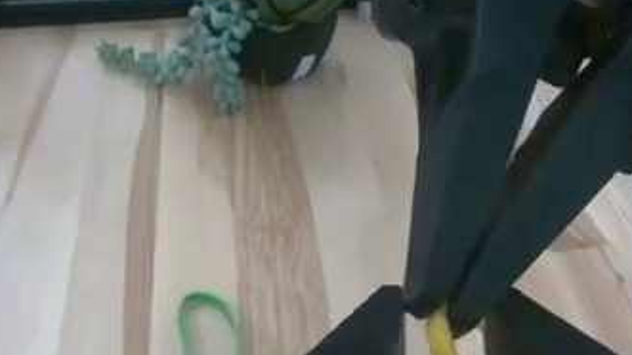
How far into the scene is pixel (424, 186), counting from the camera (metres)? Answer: About 0.100 metres
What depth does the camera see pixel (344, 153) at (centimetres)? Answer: About 41.0 centimetres
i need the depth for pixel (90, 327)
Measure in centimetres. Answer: About 31.9 centimetres
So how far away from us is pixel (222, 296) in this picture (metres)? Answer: About 0.331 metres
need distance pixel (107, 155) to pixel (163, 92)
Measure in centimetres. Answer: About 7.1 centimetres
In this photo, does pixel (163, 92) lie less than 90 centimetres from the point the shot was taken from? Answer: Yes
